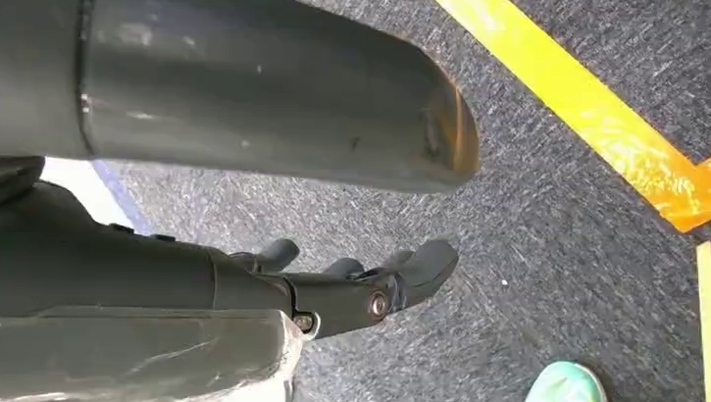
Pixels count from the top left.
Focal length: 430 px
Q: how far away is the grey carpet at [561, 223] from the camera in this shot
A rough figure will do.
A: Approx. 62 cm
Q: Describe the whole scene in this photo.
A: A dark robotic hand reaches in from the left over a speckled grey carpet. Strips of shiny yellow and orange tape run across the floor on the right, and a rounded mint-green object, which looks like the toe of a shoe, pokes in at the bottom. A patch of white and pale blue shows behind the hand on the left.
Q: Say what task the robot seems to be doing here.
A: No clear task is visible; the empty robotic hand is simply held above the carpeted floor.
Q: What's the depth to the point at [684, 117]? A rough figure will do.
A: Approx. 51 cm
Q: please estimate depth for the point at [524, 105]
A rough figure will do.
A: Approx. 60 cm
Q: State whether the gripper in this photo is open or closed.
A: The gripper is open, with a gap between its dark digits.
